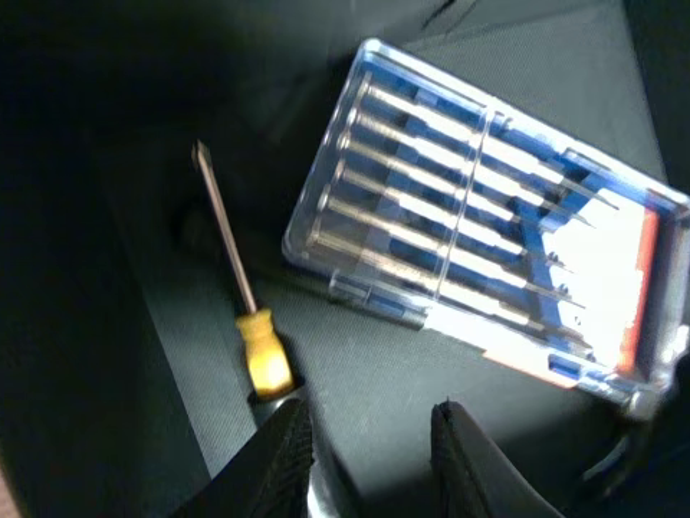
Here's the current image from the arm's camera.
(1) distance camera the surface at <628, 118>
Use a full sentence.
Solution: The depth of the surface at <628, 118> is 170 mm.
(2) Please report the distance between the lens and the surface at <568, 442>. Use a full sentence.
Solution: The picture puts the surface at <568, 442> at a depth of 168 mm.
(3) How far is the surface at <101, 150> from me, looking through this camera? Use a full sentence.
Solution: The surface at <101, 150> sits 144 mm from the camera.
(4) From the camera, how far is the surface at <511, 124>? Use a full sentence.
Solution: The camera is separated from the surface at <511, 124> by 148 mm.
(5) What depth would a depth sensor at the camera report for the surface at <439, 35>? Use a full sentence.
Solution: The camera is separated from the surface at <439, 35> by 153 mm.
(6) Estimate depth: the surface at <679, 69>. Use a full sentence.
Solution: Judging by eye, the surface at <679, 69> is 152 mm from the camera.
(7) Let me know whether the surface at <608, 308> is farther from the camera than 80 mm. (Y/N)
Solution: Y
